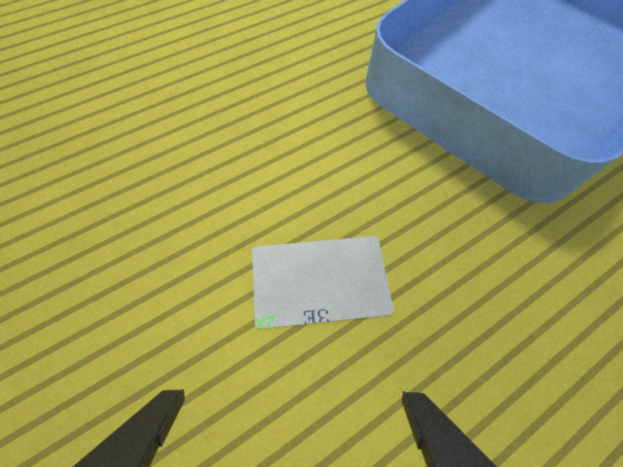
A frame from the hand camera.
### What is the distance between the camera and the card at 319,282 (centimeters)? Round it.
22 cm from the camera.

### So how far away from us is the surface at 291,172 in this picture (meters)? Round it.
It's about 0.25 m away.

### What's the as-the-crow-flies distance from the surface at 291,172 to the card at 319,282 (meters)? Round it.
About 0.09 m, straight-line.

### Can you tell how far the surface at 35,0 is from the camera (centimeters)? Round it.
33 cm.

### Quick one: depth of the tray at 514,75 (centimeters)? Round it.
Estimated at 30 cm.

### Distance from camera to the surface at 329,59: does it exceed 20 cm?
Yes.

